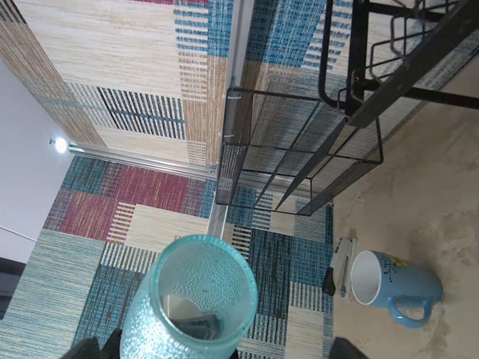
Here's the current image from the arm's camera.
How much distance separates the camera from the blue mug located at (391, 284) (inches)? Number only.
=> 14.6
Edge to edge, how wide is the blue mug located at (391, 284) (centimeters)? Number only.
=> 7.6
